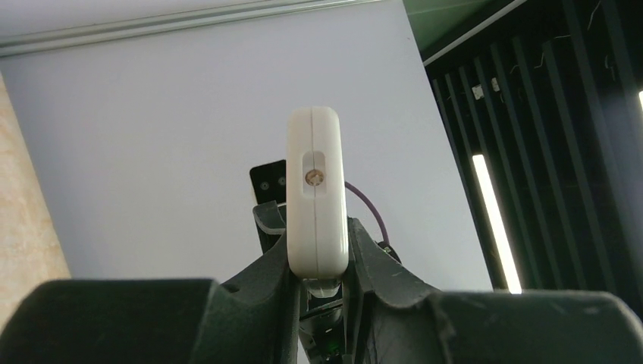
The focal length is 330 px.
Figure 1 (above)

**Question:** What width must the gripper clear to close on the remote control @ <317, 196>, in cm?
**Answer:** 1.6 cm

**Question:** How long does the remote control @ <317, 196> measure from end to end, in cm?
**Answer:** 5.0 cm

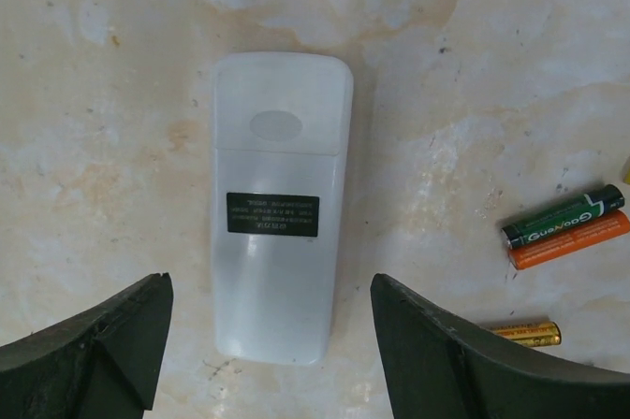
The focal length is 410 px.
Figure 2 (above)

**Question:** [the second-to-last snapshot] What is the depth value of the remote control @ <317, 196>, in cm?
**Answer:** 9.0 cm

